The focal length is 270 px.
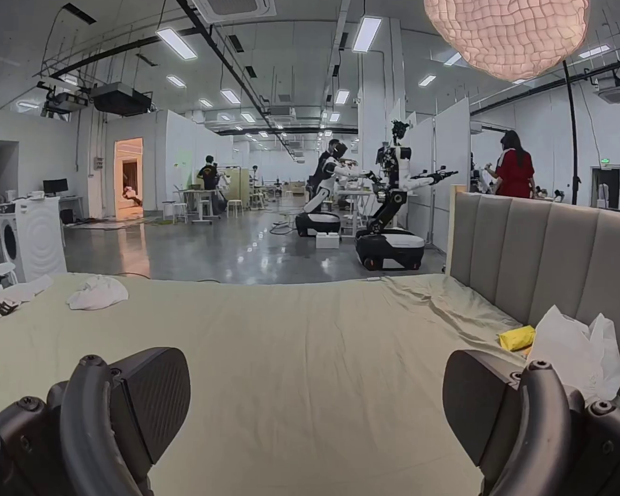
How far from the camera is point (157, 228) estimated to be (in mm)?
4934

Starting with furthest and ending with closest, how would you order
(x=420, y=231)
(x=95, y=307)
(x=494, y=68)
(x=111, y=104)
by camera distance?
(x=111, y=104) → (x=420, y=231) → (x=494, y=68) → (x=95, y=307)

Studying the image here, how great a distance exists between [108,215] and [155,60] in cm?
429.8

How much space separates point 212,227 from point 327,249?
2661 millimetres

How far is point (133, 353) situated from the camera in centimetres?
52.9

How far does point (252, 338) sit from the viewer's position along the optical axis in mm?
651

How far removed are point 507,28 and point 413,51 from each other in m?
6.264

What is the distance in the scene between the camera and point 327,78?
609.1 cm

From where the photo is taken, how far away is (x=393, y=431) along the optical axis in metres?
0.358

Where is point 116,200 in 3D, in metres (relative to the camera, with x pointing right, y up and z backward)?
(-5.211, 1.162, -5.912)

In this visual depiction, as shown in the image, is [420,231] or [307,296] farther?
[420,231]

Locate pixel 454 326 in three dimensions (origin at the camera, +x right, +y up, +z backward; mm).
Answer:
(392, -222, -644)

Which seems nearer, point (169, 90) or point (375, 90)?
point (375, 90)

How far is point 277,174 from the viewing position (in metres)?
6.680

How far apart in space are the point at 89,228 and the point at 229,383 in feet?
22.040

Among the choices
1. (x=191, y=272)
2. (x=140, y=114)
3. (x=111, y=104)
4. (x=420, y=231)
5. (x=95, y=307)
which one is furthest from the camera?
(x=140, y=114)

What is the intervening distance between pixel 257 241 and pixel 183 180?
12.641ft

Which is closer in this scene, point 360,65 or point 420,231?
point 420,231

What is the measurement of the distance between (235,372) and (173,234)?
4651mm

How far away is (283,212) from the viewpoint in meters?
6.290

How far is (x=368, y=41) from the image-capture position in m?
3.592

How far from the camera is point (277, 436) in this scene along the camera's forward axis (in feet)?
1.190

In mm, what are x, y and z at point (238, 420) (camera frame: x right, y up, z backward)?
(-123, -296, -390)
